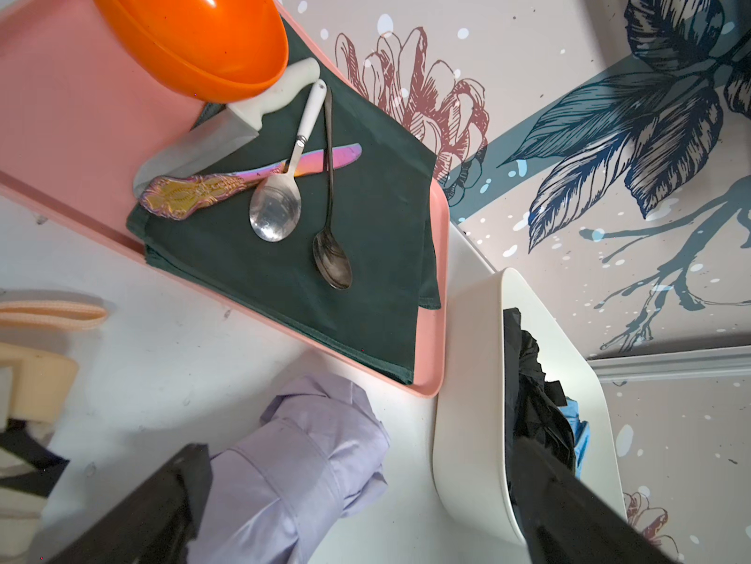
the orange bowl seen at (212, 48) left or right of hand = left
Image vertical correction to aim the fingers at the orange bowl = up
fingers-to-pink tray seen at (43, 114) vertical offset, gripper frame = up 8.4 cm
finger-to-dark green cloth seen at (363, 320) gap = 18.0 cm
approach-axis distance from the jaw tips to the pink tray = 11.6 cm
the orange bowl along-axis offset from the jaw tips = 19.4 cm
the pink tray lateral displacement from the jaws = left 16.2 cm
